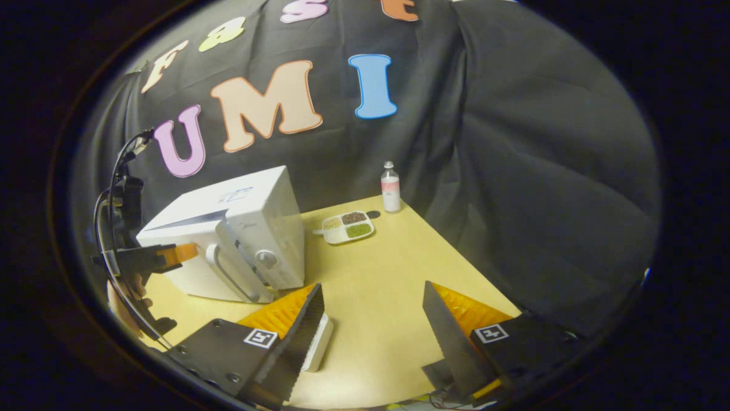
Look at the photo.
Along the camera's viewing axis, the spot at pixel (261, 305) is 0.356 m out.
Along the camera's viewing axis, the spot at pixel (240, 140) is 0.547 m out.
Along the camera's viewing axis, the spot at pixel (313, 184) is 0.712 m out.
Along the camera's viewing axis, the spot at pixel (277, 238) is 0.331 m out.
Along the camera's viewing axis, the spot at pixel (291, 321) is 0.086 m out.
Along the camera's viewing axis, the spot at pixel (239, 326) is 0.062 m out.
